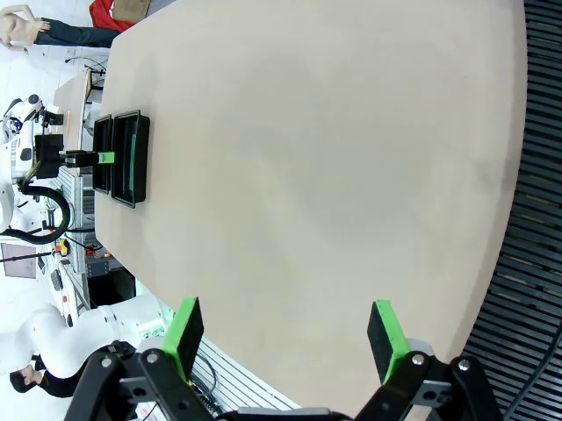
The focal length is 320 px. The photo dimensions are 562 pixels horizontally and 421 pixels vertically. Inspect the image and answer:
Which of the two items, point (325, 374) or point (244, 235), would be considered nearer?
point (325, 374)

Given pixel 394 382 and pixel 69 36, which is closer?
pixel 394 382

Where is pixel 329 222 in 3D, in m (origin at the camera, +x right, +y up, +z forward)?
(0.050, -0.004, 0.325)

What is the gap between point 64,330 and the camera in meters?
0.664

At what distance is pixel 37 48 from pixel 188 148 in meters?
3.256

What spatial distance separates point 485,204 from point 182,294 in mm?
482

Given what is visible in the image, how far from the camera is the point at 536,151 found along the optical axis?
0.572 feet

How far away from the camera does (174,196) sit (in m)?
0.513

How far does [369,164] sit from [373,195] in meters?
0.030

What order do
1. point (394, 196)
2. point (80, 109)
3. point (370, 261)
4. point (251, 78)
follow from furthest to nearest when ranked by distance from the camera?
point (80, 109), point (251, 78), point (370, 261), point (394, 196)

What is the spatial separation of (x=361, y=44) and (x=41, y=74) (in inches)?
135.39

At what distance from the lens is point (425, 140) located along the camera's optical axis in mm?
253

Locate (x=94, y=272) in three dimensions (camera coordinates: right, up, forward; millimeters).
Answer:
(-1183, -342, 1725)

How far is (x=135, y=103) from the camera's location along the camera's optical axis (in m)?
0.597

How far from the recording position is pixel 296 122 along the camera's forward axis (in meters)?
0.340

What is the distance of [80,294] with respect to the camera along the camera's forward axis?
2.045 m

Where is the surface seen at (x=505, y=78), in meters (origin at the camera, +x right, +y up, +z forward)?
(0.188, 0.117, 0.197)

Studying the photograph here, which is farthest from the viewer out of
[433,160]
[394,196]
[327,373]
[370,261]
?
[327,373]

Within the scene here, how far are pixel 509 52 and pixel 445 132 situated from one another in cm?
9.8

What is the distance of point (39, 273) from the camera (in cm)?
238.2

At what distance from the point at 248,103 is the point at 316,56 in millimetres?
111

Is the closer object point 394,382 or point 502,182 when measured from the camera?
point 394,382

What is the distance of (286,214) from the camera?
36.1 cm
